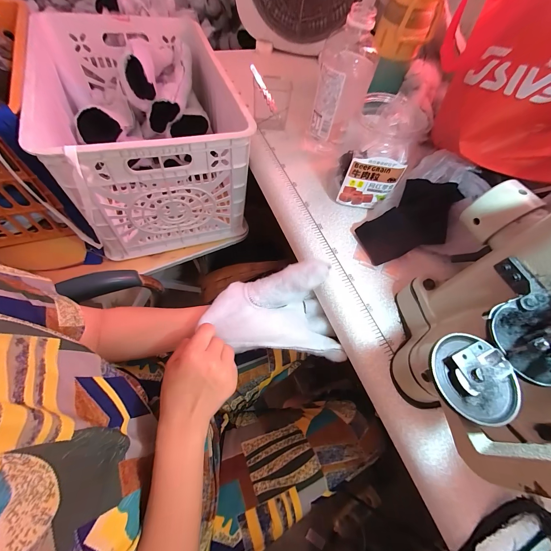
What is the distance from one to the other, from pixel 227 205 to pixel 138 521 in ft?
1.697

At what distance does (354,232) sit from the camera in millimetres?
414

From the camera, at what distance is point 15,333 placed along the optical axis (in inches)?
8.10

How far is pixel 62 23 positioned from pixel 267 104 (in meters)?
0.487

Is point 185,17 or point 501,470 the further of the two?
point 185,17

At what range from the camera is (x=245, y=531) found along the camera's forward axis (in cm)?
34.4

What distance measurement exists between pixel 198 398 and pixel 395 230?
356mm

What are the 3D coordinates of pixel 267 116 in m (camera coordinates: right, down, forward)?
(-0.017, -0.325, 0.529)

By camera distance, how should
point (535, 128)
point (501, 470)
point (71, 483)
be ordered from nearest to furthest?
point (501, 470) < point (71, 483) < point (535, 128)

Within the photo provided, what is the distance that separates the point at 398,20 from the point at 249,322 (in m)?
0.550

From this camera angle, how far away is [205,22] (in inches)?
27.28

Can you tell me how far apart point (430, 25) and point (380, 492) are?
117.8cm

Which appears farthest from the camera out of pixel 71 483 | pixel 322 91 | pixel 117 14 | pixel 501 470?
pixel 117 14

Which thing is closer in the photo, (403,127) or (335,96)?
(403,127)

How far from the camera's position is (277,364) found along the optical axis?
1.555 ft

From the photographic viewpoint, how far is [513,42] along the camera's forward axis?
1.040 feet

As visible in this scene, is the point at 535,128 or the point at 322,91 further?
the point at 322,91

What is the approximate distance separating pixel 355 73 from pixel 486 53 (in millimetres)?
164

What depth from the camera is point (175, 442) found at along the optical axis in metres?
0.263

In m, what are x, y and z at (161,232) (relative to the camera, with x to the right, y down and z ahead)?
(-0.257, -0.095, 0.567)

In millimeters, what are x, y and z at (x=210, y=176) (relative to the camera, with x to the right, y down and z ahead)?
(-125, -187, 487)

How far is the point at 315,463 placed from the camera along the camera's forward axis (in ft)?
1.278

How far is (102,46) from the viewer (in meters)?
0.606
